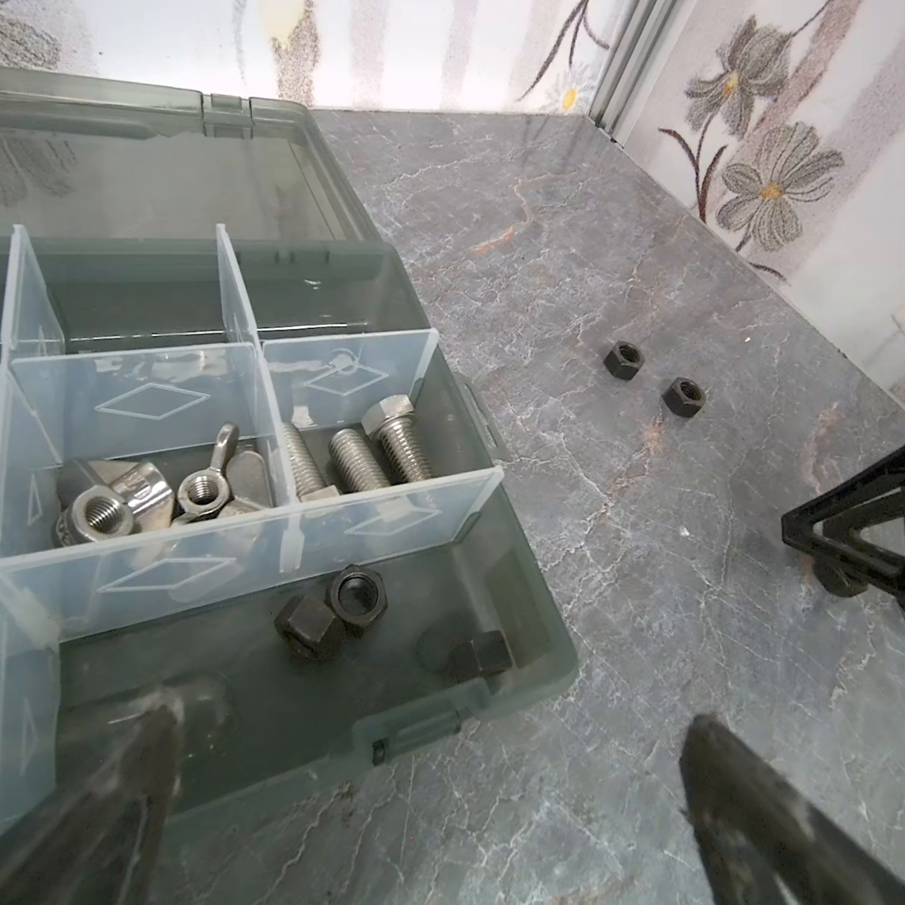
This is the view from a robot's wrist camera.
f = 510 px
In the picture, is moving to the dark grey-green plastic organizer case near (68, 265) from the centre a move towards or away from the right edge? Answer: away from
Bucketing x into two bins where bin 0 is the left half, which does the part of the dark grey-green plastic organizer case near (68, 265) fall in, column 1 or column 0? Answer: column 0
